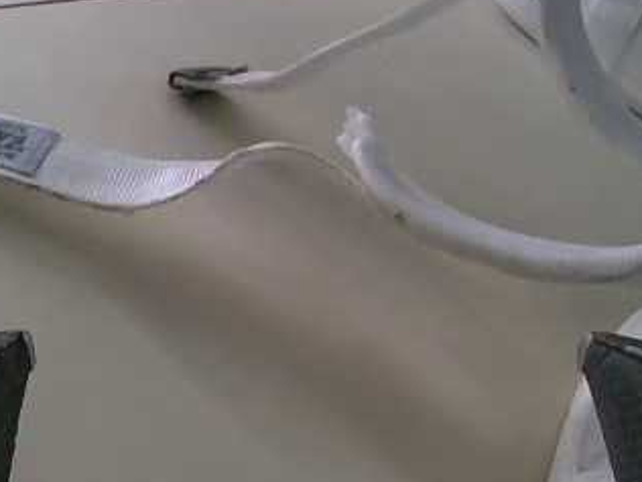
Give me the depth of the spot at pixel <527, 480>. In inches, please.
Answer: 7.7 in
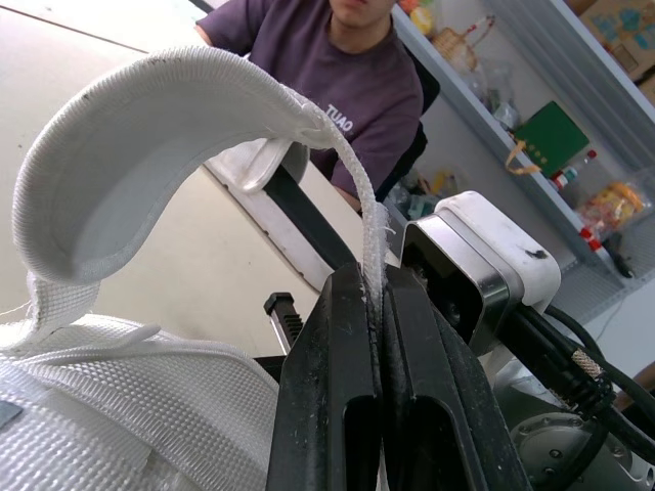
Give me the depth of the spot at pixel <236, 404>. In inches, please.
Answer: 4.2 in
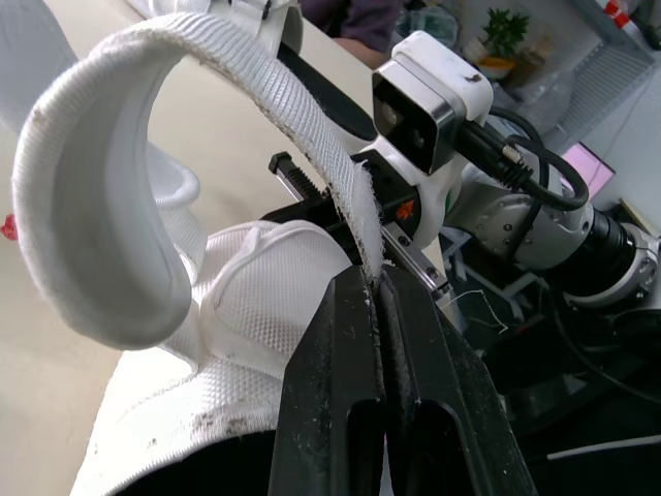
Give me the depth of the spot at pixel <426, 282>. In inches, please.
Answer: 7.1 in
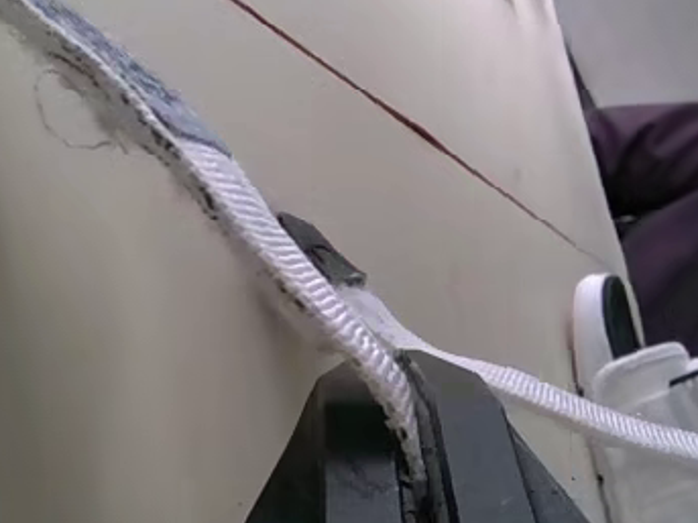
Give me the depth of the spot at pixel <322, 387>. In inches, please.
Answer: 3.1 in
